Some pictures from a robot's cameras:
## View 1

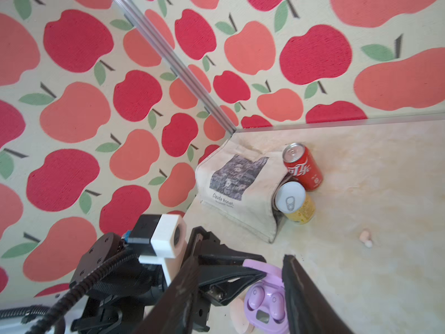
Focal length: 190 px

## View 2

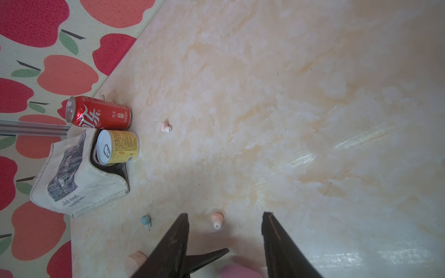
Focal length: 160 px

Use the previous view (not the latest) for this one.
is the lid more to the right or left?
Right.
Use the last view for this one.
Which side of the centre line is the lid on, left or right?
Left.
